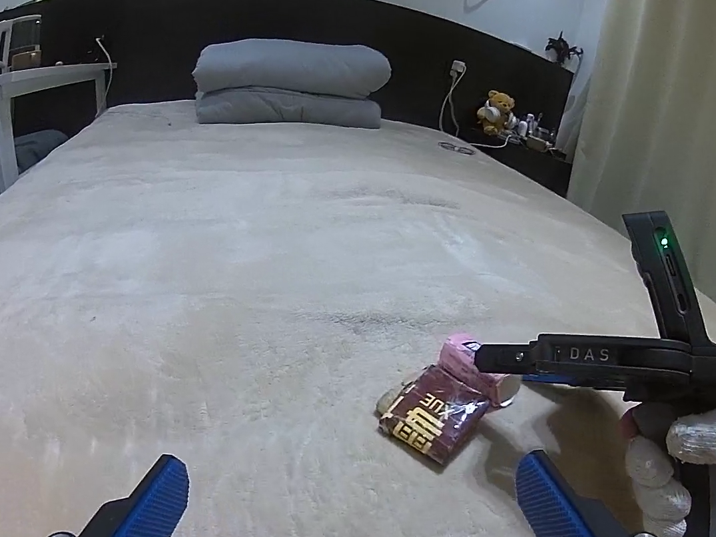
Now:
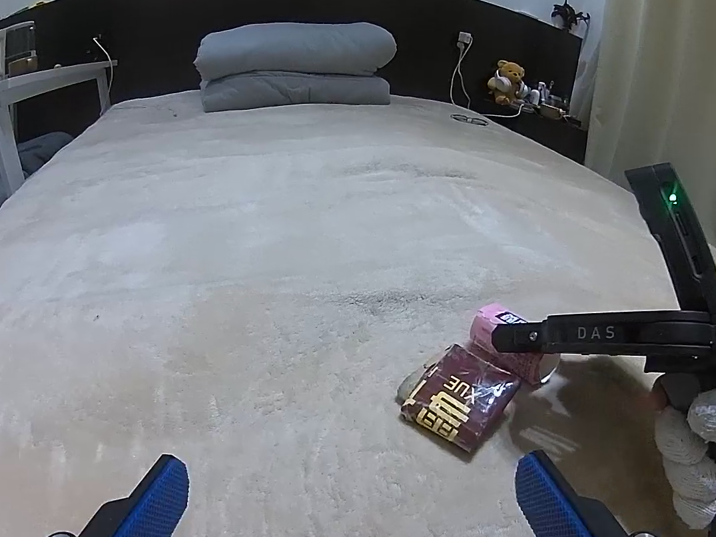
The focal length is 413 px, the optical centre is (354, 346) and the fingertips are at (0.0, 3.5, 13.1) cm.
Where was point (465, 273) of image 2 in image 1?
[444, 299]
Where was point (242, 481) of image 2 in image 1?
[229, 481]
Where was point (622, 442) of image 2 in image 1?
[591, 465]
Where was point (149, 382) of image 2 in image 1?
[142, 384]
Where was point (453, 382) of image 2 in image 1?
[428, 399]
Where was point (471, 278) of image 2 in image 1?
[449, 304]
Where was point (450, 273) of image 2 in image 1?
[429, 299]
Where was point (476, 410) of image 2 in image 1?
[449, 425]
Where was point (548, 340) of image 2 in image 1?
[539, 359]
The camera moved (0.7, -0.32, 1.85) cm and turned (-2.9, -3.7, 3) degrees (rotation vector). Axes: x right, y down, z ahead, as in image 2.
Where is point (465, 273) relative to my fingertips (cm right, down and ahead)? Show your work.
In image 1: (444, 299)
Lens distortion: small
Without the rotation = (444, 299) rotated by (2.9, 3.7, -3) degrees = (470, 271)
Disparity in x = 470 - 465 = 5 px, too small to triangulate
Depth by eye: about 35.2 cm
Right of the camera: about 9.9 cm
Down from the camera: about -6.5 cm
Offset = (right, down, depth) - fingertips = (9.9, -6.5, 35.2) - (0.0, 3.5, 13.1) = (9.9, -10.0, 22.1) cm
Is that point where the fingertips would close? no
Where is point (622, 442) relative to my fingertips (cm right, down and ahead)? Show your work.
In image 1: (591, 465)
Lens distortion: too large to triangulate
Depth by eye: about 23.0 cm
Right of the camera: about 18.1 cm
Down from the camera: about 6.5 cm
Offset = (right, down, depth) - fingertips = (18.1, 6.5, 23.0) - (0.0, 3.5, 13.1) = (18.1, 3.0, 9.9) cm
Is that point where the fingertips would close? no
